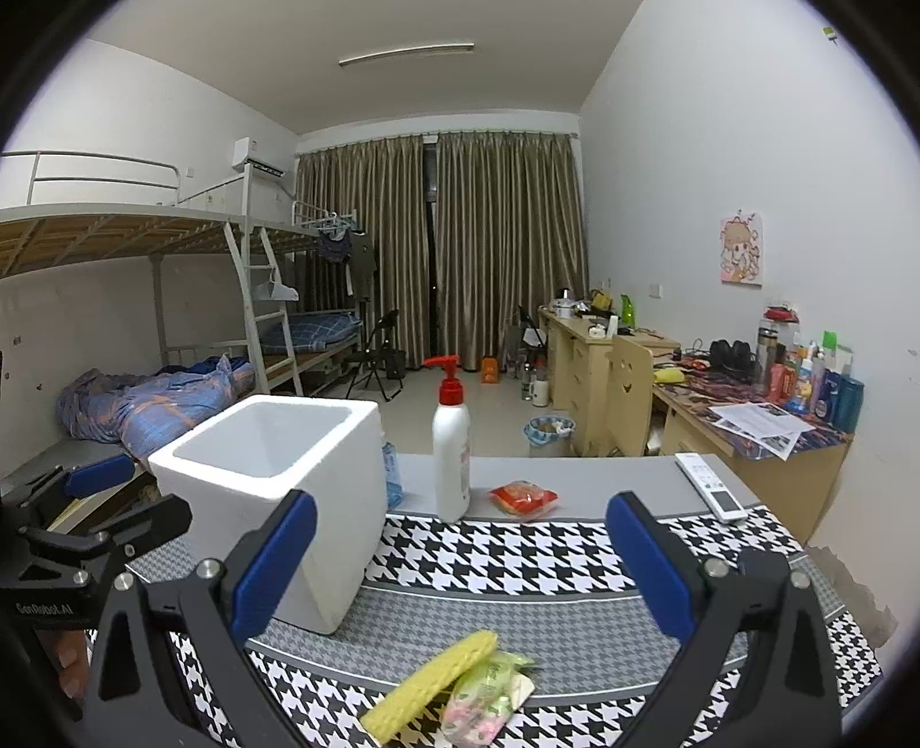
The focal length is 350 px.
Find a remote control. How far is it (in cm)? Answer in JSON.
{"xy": [710, 487], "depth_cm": 41.0}
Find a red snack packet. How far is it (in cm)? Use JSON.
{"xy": [524, 498], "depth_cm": 42.2}
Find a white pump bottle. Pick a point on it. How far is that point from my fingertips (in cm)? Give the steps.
Where the fingertips would meet: pixel (463, 489), depth ≈ 12.9 cm
White pump bottle: pixel (452, 443), depth ≈ 38.3 cm
Forward = object depth - fingertip depth = 38.3 - 12.9 = 25.4 cm
Right of the fingertips ≈ -1.0 cm
Down from the fingertips ≈ 2.0 cm
Total distance = sqrt(forward^2 + right^2 + down^2) = sqrt(25.4^2 + (-1.0)^2 + 2.0^2) = 25.5 cm
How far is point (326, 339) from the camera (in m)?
3.138
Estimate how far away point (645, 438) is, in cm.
101.5
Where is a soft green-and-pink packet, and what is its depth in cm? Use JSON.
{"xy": [489, 691], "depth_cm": 17.7}
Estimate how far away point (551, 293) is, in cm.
365.3
